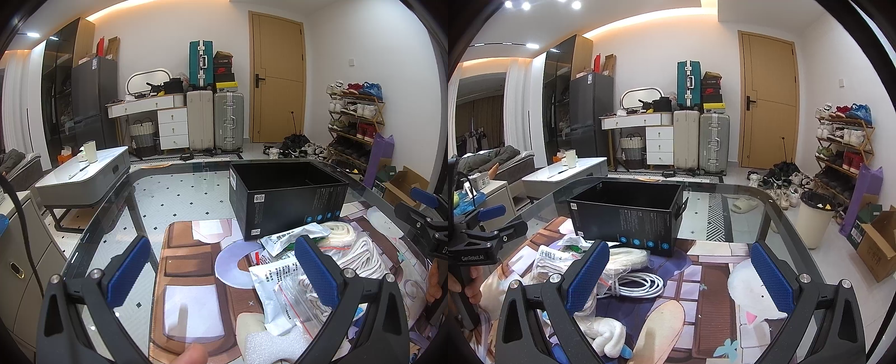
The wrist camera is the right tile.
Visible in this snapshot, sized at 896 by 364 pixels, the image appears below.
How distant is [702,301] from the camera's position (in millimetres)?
168

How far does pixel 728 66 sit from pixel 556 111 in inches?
107.47

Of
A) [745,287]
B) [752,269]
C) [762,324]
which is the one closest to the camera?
[762,324]

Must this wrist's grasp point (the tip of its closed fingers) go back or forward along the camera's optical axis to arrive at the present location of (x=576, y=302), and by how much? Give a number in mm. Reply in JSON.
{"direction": "back", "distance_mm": 74}

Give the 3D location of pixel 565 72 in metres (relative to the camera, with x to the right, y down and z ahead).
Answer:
(-1.818, -1.919, 1.754)

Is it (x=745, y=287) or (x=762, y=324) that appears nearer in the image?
(x=762, y=324)

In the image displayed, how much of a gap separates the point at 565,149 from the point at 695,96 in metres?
2.095

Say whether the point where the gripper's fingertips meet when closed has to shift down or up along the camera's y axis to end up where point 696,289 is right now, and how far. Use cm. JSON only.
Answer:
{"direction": "down", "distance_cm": 7.9}

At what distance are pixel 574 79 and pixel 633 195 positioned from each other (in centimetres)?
267.7

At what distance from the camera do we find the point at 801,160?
1983 millimetres

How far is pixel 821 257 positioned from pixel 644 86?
2.749 metres

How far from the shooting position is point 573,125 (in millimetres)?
2027

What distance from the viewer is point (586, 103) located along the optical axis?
6.065 ft

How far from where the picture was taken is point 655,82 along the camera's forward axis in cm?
207.1

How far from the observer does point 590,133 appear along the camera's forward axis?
202.4 centimetres

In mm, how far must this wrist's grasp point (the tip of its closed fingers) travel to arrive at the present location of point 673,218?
95

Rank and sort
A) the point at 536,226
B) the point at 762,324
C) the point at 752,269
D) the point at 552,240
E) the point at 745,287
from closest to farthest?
the point at 762,324 < the point at 745,287 < the point at 752,269 < the point at 552,240 < the point at 536,226

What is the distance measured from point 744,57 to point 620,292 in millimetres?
2711

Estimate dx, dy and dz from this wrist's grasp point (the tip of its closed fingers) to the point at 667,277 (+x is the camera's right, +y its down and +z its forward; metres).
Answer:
(-0.018, 0.071, 0.072)

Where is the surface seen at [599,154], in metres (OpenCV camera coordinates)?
(-1.129, -0.553, 2.158)

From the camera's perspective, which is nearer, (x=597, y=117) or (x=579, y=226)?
(x=579, y=226)

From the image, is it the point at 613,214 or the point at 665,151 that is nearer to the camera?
the point at 613,214

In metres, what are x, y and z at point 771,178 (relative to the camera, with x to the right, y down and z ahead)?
(0.992, -0.166, 1.689)

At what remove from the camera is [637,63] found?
196.8 cm

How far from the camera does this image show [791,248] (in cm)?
26.7

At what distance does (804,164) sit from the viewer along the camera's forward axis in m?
1.903

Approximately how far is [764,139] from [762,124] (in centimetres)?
22.7
